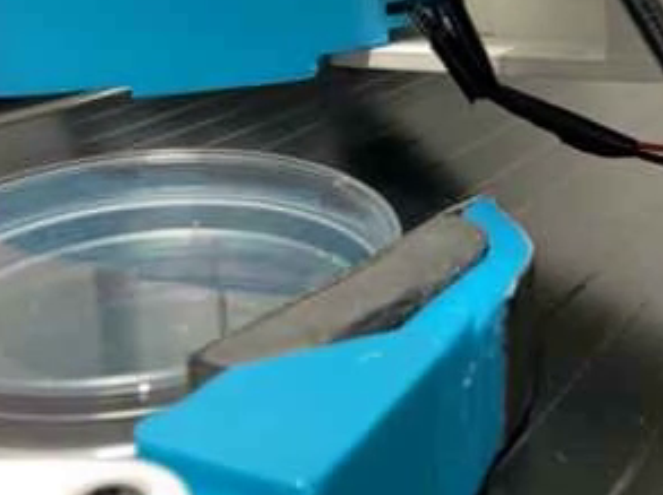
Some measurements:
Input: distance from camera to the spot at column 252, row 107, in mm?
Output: That's 343 mm.
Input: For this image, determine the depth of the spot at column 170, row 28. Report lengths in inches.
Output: Maybe 9.2 in.
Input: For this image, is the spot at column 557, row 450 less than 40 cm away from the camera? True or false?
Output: True
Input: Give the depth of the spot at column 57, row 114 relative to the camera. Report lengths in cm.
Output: That's 33.6 cm.
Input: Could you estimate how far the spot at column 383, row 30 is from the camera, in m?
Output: 0.234 m from the camera.
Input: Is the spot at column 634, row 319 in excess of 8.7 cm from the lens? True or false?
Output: True
